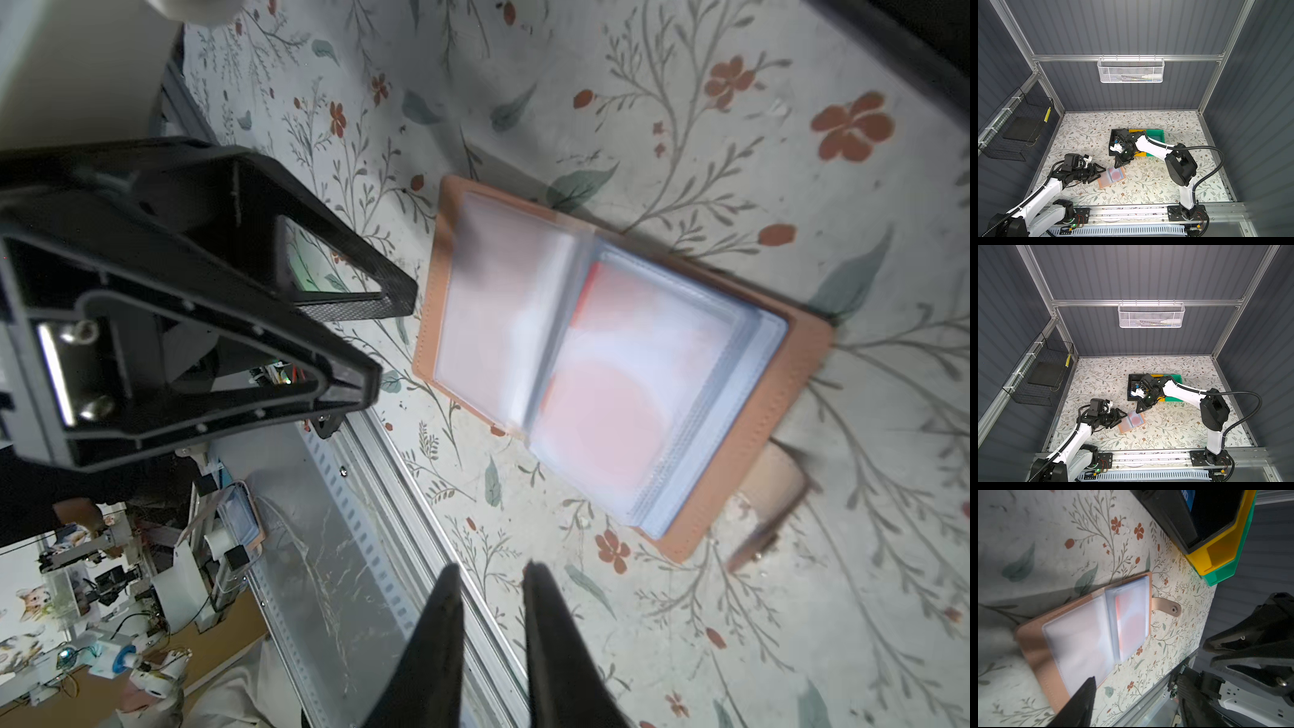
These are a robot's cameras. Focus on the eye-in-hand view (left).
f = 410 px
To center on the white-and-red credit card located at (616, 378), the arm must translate right.
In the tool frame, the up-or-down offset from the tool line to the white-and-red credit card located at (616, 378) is 0.8 cm up.
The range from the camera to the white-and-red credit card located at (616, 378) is 15.9 cm.
